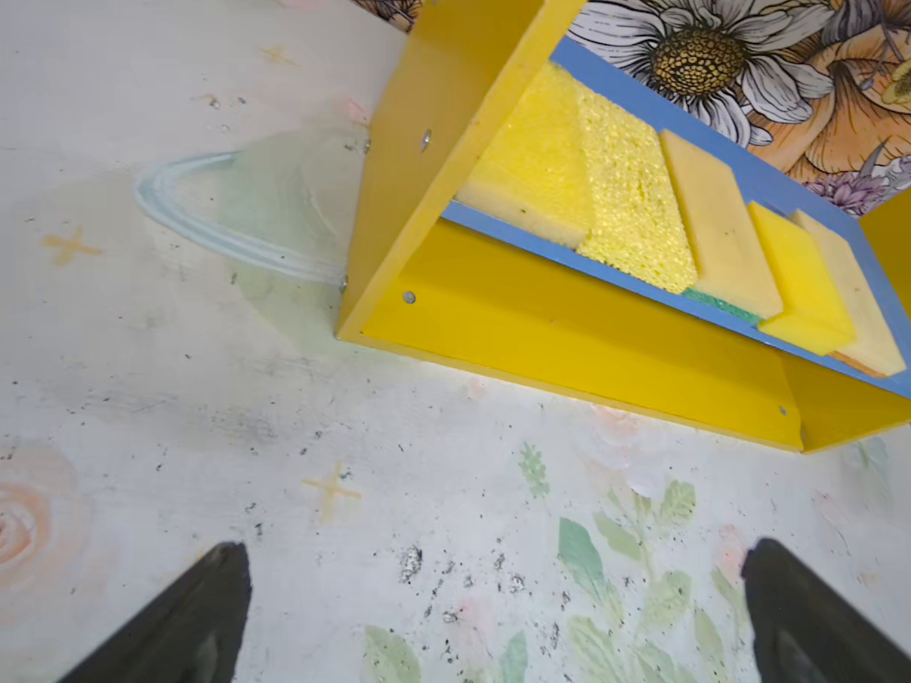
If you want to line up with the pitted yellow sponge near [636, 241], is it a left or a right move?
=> To bring the tool in line with the pitted yellow sponge near [636, 241], nudge it right.
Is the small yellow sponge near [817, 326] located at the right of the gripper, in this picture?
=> yep
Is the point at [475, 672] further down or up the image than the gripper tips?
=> In the image, the point at [475, 672] appears further down.
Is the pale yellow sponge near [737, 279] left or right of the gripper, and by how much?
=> To line the gripper up with the pale yellow sponge near [737, 279], it needs to move 14.2 centimeters to the right.
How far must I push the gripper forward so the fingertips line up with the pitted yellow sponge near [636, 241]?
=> In the gripper's forward direction, the gap from the tips to the pitted yellow sponge near [636, 241] measures 18.5 centimeters.
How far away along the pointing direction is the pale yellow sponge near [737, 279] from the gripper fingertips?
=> The forward offset of the pale yellow sponge near [737, 279] from the gripper's fingertips along the approach axis is 20.4 centimeters.
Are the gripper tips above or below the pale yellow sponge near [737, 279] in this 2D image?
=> The gripper tips appear below the pale yellow sponge near [737, 279] in the 2D image.
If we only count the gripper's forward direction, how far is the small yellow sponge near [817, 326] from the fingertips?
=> Looking down the gripper's axis, the fingertips are behind the small yellow sponge near [817, 326] by 21.6 centimeters.
